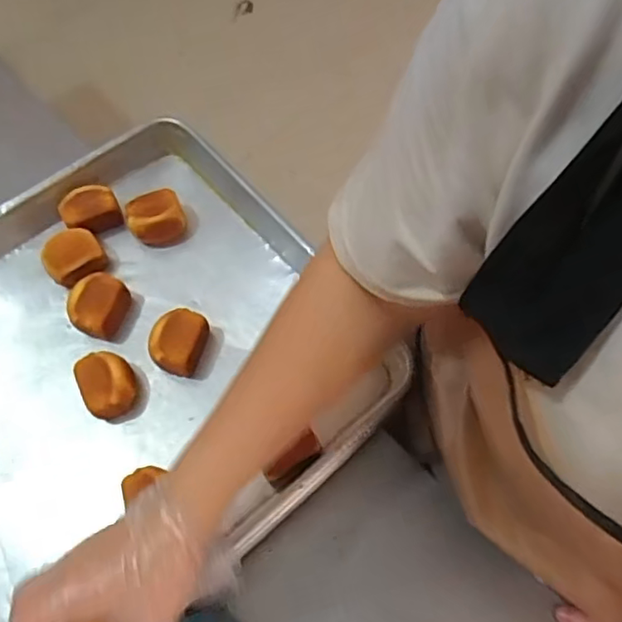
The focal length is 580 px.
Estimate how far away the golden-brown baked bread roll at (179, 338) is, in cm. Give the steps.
Edge pixels: (190, 309), (166, 372)
Actual size ≈ 6.5 cm
Size in pixels = √((190 − 166)² + (372 − 309)²) = 67 px
Depth = focal length × actual size ÷ size in pixels = 580 × 6.5 ÷ 67 = 56.3 cm
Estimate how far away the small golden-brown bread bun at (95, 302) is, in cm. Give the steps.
Edge pixels: (100, 272), (100, 339)
Actual size ≈ 6.7 cm
Size in pixels = 339 − 272 = 67 px
Depth = focal length × actual size ÷ size in pixels = 580 × 6.7 ÷ 67 = 58.0 cm
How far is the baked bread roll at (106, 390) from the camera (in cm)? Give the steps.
Edge pixels: (106, 351), (106, 421)
Actual size ≈ 6.6 cm
Size in pixels = 421 − 351 = 70 px
Depth = focal length × actual size ÷ size in pixels = 580 × 6.6 ÷ 70 = 54.7 cm
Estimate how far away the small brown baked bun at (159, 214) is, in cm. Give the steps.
Edge pixels: (125, 218), (187, 218)
Actual size ≈ 6.6 cm
Size in pixels = 187 − 125 = 62 px
Depth = focal length × actual size ÷ size in pixels = 580 × 6.6 ÷ 62 = 61.7 cm
